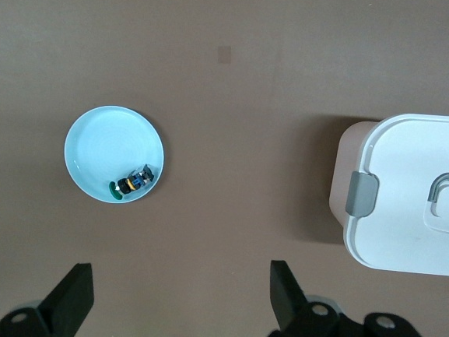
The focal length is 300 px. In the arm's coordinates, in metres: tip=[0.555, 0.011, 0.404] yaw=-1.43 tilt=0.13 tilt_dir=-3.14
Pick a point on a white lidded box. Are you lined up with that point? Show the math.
White lidded box: pixel (406, 198)
Where the gripper would land: (200, 138)
Error right in the image ≈ 0.290 m
Error up in the image ≈ -0.061 m
Image right, in the arm's axes = (cos(yaw), sin(yaw)) = (cos(-1.43), sin(-1.43)) = (0.140, -0.990)
Image up, in the arm's axes = (-sin(yaw), cos(yaw)) = (0.990, 0.140)
Move = error right × image right + error up × image up = 0.290 × (0.140, -0.990) + (-0.061) × (0.990, 0.140) = (-0.020, -0.296) m
Goal = tip + move = (0.555, 0.011) + (-0.020, -0.296) = (0.535, -0.285) m
Distance to move = √((-0.020)² + (-0.296)²) = 0.297 m
Lined up (within 0.02 m)? 0.297 ≥ 0.02, so no
